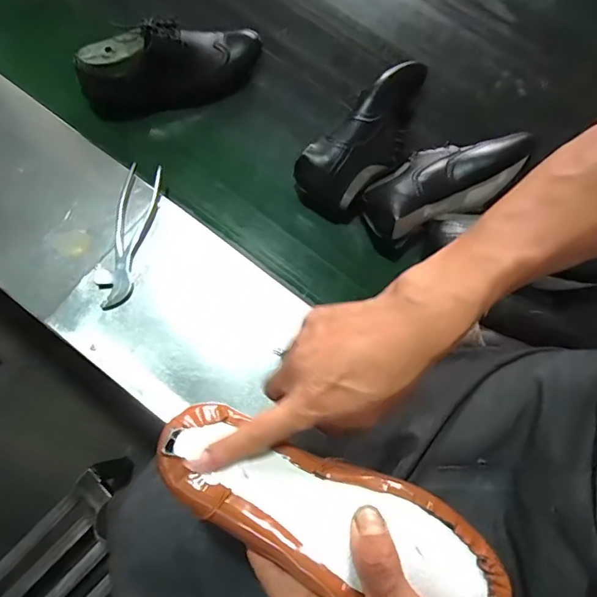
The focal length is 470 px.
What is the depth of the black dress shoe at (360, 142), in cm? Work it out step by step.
Edges: (427, 68), (303, 204)
Real size across the view ≈ 25.9 cm
Size in pixels = sqrt((427 - 303)^2 + (204 - 68)^2) = 184 px
Depth = focal length * real size / size in pixels = 470 * 25.9 / 184 = 66.2 cm
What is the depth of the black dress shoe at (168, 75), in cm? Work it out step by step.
Edges: (77, 79), (262, 45)
Real size across the view ≈ 26.6 cm
Size in pixels = sqrt((262 - 77)^2 + (79 - 45)^2) = 188 px
Depth = focal length * real size / size in pixels = 470 * 26.6 / 188 = 66.5 cm
